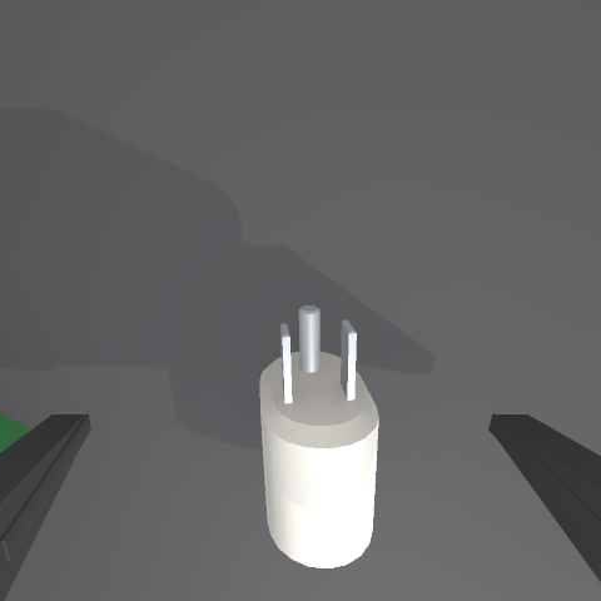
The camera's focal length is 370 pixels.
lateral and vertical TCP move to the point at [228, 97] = Left by 1.4 cm, up by 7.1 cm.
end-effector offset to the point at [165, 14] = Left by 2.7 cm, up by 8.6 cm, forward by 1.8 cm.
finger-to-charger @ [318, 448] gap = 2.1 cm.
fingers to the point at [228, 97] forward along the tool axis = 1.8 cm.
